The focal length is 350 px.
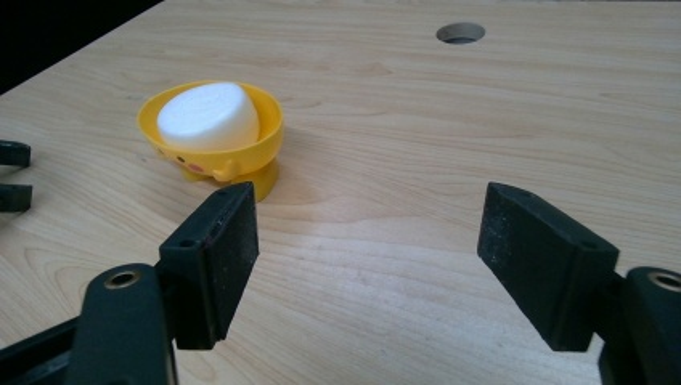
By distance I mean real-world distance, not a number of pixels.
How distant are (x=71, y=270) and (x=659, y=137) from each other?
1.349 ft

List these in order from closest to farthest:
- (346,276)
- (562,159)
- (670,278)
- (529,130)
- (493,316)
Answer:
(670,278) < (493,316) < (346,276) < (562,159) < (529,130)

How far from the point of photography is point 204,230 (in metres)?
0.073

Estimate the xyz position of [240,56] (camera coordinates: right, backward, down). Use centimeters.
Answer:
(-12.0, -41.9, -16.3)

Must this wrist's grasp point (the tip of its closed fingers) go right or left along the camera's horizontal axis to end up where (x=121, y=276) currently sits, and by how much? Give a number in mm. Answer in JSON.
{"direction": "left", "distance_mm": 50}

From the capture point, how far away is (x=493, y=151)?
0.248m

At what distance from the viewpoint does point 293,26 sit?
452 millimetres

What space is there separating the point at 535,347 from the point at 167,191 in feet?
0.878

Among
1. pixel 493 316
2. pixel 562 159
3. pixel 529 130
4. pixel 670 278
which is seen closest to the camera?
pixel 670 278

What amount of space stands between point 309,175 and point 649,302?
221 mm

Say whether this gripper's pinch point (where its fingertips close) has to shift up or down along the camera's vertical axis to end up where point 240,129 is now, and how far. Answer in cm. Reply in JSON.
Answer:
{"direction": "up", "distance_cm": 4.8}

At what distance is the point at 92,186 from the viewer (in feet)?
0.989

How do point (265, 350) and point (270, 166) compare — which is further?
point (270, 166)

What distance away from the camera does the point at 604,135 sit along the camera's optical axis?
241mm

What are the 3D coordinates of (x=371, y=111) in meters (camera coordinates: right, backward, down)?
(0.028, -0.303, -0.070)

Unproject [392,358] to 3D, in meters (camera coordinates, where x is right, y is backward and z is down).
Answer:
(0.026, -0.169, 0.081)

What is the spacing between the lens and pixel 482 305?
0.179 meters

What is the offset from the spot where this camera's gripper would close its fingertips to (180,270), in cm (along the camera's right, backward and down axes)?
(-4.0, 4.5, 0.9)

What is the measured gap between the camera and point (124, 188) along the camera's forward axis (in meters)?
0.292

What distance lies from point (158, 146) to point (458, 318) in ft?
0.686

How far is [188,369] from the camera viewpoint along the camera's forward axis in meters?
0.182

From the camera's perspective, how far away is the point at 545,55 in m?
0.316

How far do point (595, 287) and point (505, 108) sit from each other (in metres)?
0.240

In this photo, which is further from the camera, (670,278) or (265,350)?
(265,350)

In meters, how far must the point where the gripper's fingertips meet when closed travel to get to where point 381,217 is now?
0.116

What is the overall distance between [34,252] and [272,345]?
0.210 meters

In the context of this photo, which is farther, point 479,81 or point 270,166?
point 479,81
